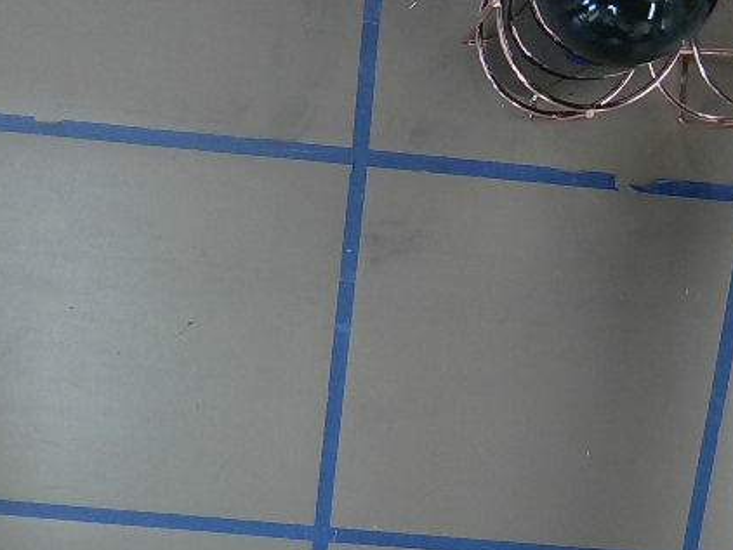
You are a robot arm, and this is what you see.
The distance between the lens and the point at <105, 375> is 49.6 cm.
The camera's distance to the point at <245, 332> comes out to 49.2 cm.
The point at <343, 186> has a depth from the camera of 47.8 cm.
